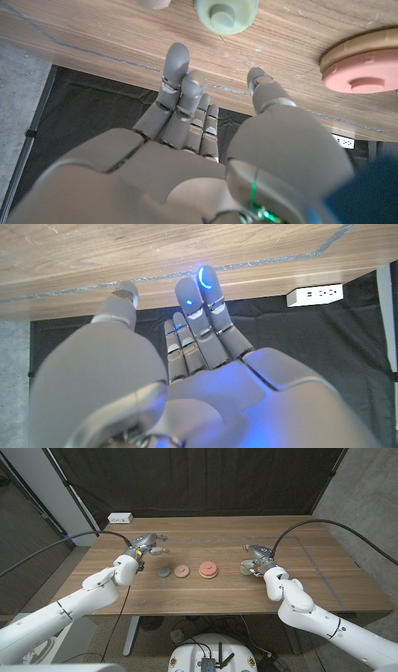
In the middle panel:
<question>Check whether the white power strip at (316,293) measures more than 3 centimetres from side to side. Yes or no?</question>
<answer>Yes.</answer>
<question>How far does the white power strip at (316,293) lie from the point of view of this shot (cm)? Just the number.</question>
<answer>45.6</answer>
